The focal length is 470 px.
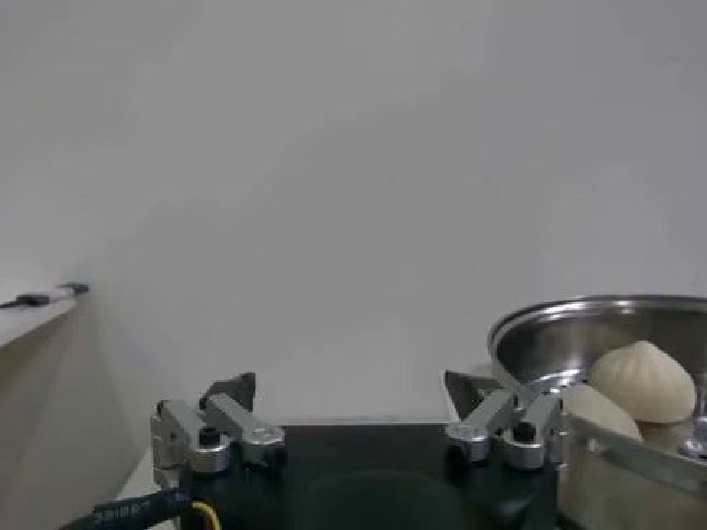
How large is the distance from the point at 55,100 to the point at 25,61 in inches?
2.23

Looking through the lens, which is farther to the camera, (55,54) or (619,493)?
(55,54)

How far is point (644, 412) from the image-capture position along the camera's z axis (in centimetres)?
38.2

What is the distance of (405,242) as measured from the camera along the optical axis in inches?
24.64

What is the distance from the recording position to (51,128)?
581 mm

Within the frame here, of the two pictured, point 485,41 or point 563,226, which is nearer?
point 485,41

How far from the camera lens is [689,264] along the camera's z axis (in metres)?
0.642

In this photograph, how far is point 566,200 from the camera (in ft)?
2.032

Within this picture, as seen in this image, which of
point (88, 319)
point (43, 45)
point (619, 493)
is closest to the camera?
point (619, 493)

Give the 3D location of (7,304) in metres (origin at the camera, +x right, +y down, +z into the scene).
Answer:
(-0.417, 0.048, 0.542)

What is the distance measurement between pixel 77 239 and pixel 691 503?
67.0 centimetres

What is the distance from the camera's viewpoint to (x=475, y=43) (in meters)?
0.579

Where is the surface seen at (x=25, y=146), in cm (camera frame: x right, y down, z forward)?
(-42.4, -15.3, 58.4)

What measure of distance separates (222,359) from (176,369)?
0.069 m

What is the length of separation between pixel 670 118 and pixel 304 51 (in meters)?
0.458

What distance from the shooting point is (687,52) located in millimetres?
590

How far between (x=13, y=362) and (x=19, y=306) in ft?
0.494

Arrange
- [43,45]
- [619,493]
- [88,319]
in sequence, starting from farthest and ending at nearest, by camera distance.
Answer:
[88,319], [43,45], [619,493]

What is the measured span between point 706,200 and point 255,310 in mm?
601

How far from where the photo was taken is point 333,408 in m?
0.676

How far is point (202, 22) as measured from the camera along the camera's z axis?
56.2 cm

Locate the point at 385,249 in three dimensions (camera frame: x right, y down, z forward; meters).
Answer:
(0.041, -0.020, 0.627)

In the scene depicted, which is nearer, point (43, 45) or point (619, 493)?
point (619, 493)
